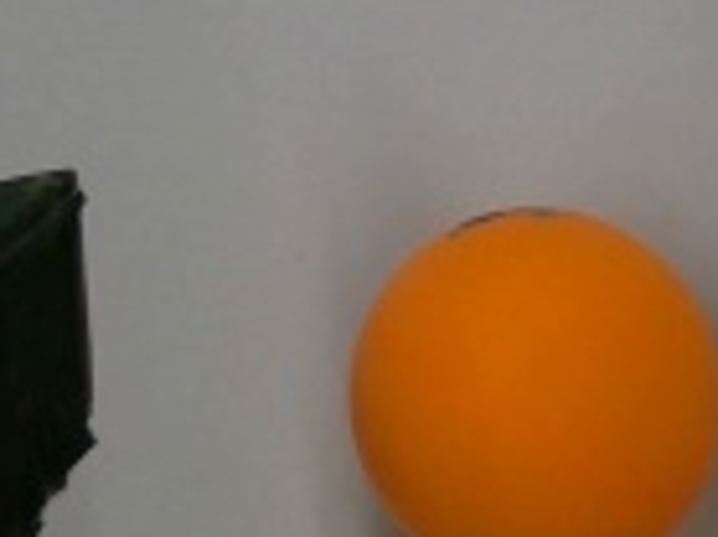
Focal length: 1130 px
depth of the ball seen at (539, 389) ... 11 cm.
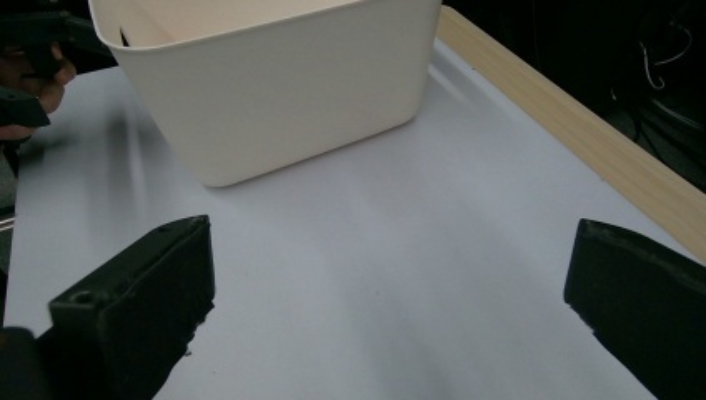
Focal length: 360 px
depth of the bin seen at (275, 84) ... 27 cm.
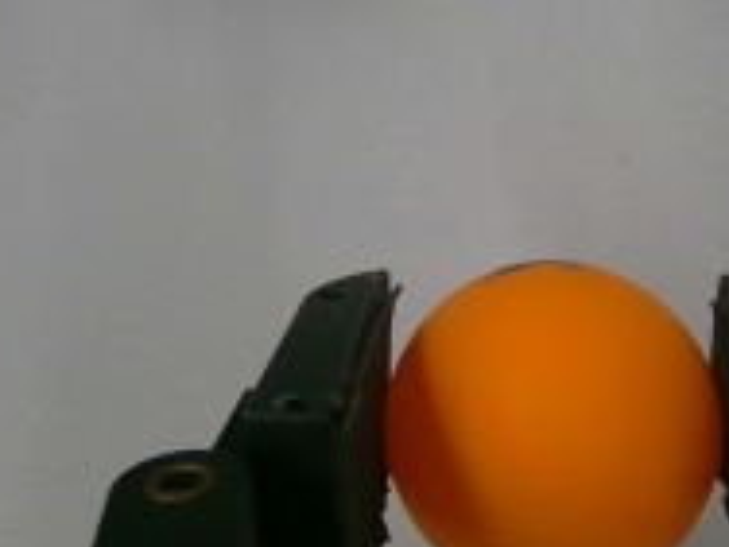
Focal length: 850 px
depth of the spot at pixel (91, 129) ... 22 cm.
